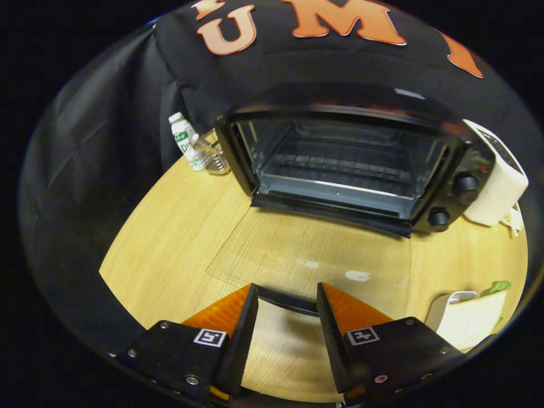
is pixel column 190, row 86 closer than 50 centimeters to the camera Answer: Nope
The small plastic bottle near column 183, row 144 is how far from the camera? In centimeters, please. Number only. Answer: 41
How far does pixel column 434, row 197 lie from the point of view of this shot? In centimeters, please. Number only. Answer: 16
Okay, pixel column 377, row 298 versus pixel column 297, row 243: which one's closer to the camera? Answer: pixel column 377, row 298
Give me the direct distance from the small plastic bottle near column 183, row 144 to pixel column 297, row 243. In centimeters, please. Number only. Answer: 38
how far away is pixel column 301, row 322 from the camera in this shot
In centimeters, please. Number only. Answer: 20
